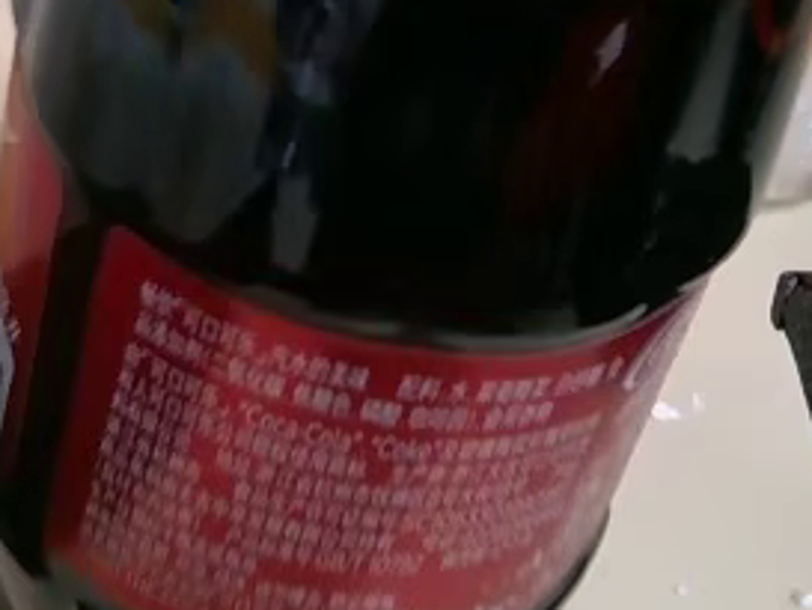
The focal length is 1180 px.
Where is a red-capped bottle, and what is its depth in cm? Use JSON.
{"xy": [287, 355], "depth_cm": 6.4}
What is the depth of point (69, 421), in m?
0.074
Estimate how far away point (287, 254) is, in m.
0.062
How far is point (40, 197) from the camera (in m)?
0.071
